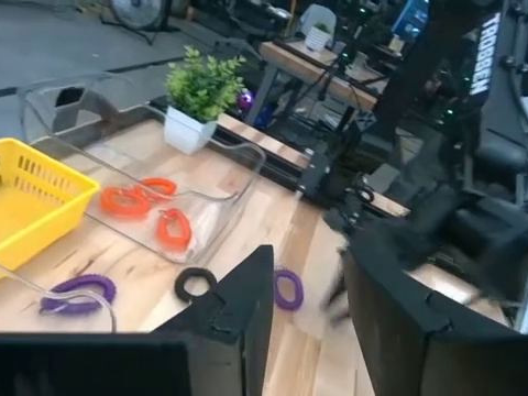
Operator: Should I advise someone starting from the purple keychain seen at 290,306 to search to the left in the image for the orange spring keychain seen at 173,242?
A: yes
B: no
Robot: A
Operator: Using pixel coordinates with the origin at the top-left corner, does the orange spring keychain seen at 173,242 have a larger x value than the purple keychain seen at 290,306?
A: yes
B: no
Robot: B
